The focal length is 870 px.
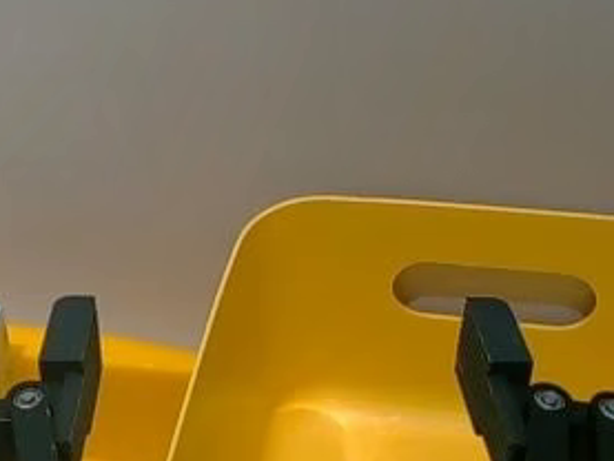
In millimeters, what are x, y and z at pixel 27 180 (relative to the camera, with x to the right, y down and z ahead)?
(-122, -22, 373)

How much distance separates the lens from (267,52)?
1.026 feet

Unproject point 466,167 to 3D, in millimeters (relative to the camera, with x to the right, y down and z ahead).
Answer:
(60, -24, 337)

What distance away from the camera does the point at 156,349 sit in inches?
13.96

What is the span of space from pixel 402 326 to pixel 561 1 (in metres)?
0.160

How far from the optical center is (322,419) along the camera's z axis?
41.2 cm

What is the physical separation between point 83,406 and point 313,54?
19.0cm

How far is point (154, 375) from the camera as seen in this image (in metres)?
0.349

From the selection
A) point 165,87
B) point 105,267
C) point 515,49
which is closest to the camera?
point 515,49

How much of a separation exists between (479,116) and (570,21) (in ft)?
0.156

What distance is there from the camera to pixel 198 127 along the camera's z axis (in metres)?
0.341

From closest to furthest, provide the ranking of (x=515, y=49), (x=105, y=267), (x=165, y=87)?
(x=515, y=49), (x=165, y=87), (x=105, y=267)

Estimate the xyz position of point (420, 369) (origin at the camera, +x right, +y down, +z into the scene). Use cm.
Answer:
(4.9, 6.1, 40.1)

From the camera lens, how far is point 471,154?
332 millimetres

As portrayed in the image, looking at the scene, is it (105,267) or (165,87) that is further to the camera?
(105,267)

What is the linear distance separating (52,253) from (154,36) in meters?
0.136

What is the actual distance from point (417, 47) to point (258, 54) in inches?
2.25

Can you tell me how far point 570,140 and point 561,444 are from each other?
194 millimetres

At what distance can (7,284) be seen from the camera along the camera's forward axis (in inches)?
16.61

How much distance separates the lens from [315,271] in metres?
0.368

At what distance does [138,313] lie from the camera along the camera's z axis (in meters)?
0.420
